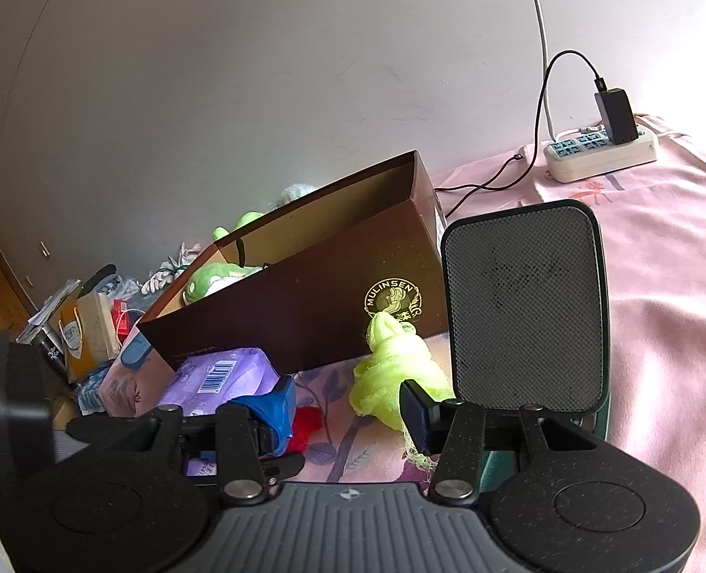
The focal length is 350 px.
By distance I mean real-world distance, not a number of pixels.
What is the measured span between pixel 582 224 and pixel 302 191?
0.663 m

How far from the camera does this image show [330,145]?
70.4cm

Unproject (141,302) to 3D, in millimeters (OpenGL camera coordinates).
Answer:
(-602, -42, -899)

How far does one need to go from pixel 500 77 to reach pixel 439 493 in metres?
0.684

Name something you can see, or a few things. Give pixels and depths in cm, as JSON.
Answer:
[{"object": "power strip", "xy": [602, 152], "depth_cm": 35.2}, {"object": "dark folding stand", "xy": [525, 311], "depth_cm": 13.1}]

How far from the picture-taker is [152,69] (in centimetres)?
68.3

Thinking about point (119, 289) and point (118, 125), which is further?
point (119, 289)

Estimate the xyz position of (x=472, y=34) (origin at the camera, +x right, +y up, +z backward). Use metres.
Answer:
(0.214, 0.453, -0.500)

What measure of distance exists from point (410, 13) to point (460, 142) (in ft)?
0.888

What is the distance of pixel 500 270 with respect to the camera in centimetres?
13.7

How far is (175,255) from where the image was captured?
1.016 metres

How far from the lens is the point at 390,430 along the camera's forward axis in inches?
8.87

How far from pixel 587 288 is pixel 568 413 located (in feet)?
0.164

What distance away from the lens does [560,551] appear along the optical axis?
1.40 inches

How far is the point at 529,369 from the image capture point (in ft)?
0.426

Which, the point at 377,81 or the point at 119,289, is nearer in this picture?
the point at 377,81

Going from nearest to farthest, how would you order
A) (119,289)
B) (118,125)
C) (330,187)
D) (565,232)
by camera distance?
(565,232) → (330,187) → (118,125) → (119,289)

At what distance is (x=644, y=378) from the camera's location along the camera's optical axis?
0.152 m
